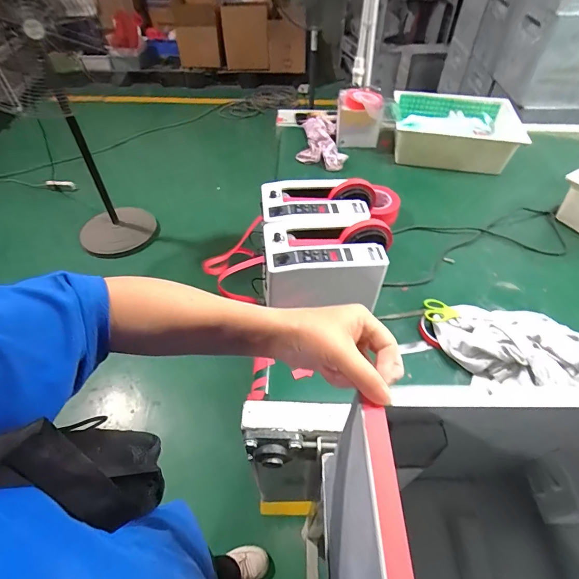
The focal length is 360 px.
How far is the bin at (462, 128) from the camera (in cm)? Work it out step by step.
Endpoints: (395, 128), (531, 139)
Physical size ≈ 42.3 cm
Size in pixels = sqrt((531 - 395)^2 + (139 - 128)^2) = 136 px
Depth = focal length * physical size / size in pixels = 360 * 42.3 / 136 = 112.0 cm
